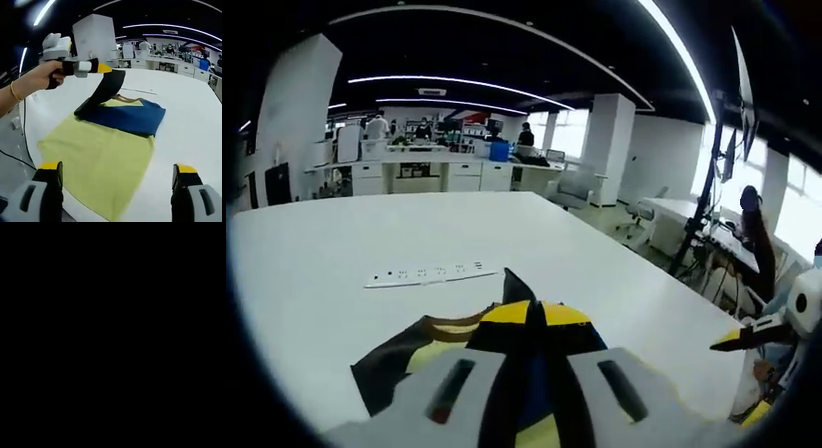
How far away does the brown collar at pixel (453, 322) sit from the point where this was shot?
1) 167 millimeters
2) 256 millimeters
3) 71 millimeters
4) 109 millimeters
2
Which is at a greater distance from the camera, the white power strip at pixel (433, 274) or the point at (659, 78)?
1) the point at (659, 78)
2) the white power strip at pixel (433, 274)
1
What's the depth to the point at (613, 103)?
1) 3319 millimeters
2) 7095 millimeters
1
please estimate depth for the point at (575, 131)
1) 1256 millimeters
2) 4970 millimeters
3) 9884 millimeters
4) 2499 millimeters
2
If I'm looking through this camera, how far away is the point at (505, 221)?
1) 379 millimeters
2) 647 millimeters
2
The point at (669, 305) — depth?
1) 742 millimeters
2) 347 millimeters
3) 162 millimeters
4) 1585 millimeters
2
